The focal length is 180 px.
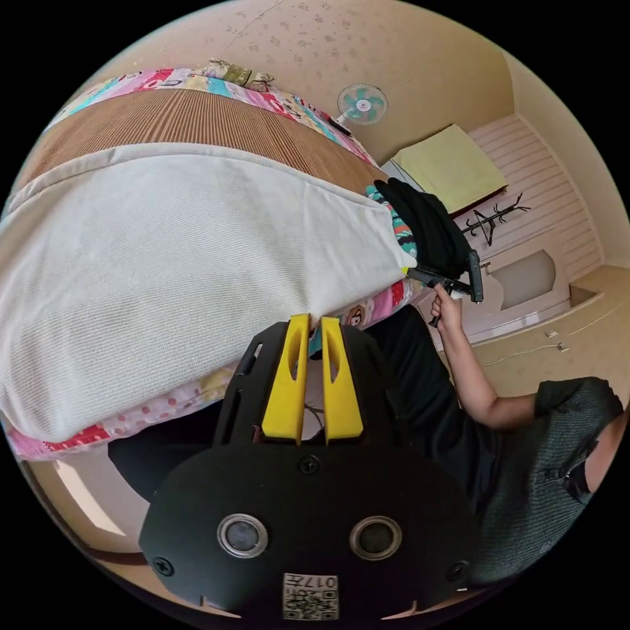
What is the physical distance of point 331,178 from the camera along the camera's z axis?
426 mm

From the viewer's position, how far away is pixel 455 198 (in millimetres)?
1264

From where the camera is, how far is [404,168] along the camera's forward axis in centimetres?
143.1

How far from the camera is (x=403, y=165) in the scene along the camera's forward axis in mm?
1419
